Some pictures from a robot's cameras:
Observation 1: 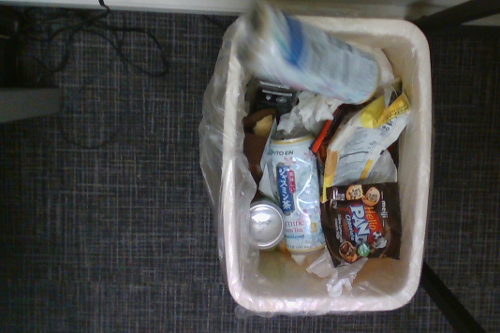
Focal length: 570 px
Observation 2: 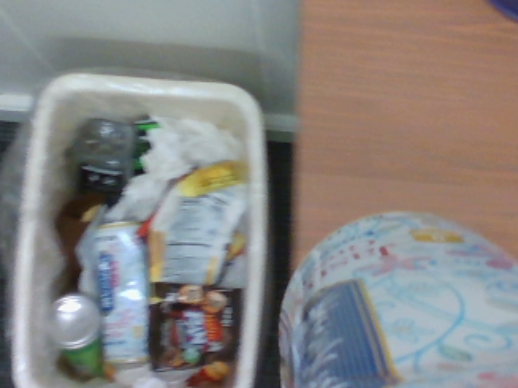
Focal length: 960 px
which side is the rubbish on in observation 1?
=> Right
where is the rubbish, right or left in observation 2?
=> Left
